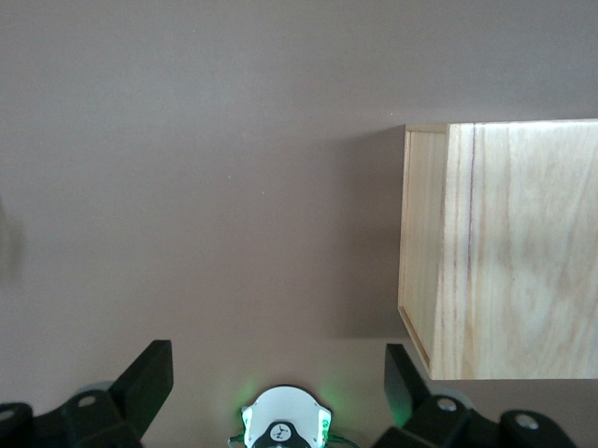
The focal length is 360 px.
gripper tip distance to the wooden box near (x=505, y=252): 0.39 metres
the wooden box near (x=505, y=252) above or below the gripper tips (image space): above
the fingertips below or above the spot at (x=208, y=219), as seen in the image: below
